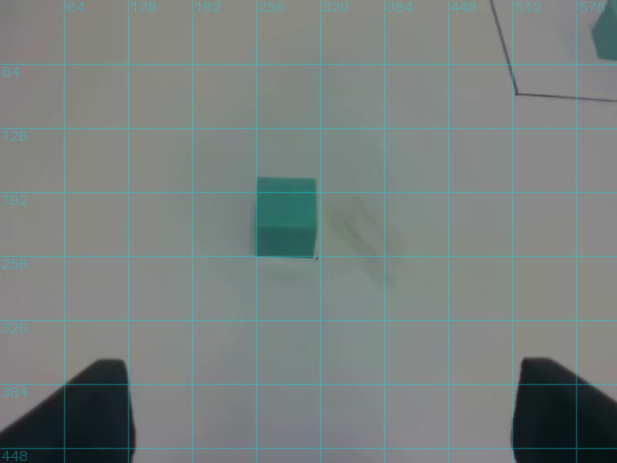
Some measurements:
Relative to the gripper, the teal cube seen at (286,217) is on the left.
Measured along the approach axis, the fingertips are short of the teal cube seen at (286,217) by seventeen centimetres.
